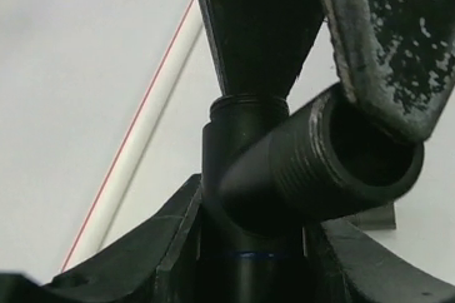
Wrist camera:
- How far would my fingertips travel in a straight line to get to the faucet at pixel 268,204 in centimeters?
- 5 cm
